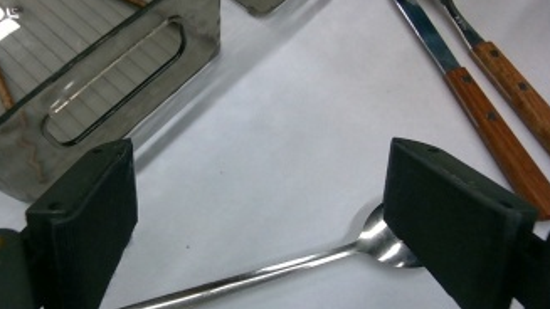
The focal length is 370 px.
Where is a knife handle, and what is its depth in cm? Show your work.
Location: (527, 180)
Endpoints: (491, 153), (514, 136)
Size in the image = √((514 − 491)² + (153 − 136)²) = 29 px
Actual size ≈ 1.6 cm
Depth = focal length × actual size / size in the image = 370 × 1.6 / 29 = 20.4 cm
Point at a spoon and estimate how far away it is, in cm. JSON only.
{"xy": [377, 244], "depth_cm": 18.7}
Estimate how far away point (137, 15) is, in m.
0.16
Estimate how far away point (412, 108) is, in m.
0.23
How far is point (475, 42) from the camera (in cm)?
24.0
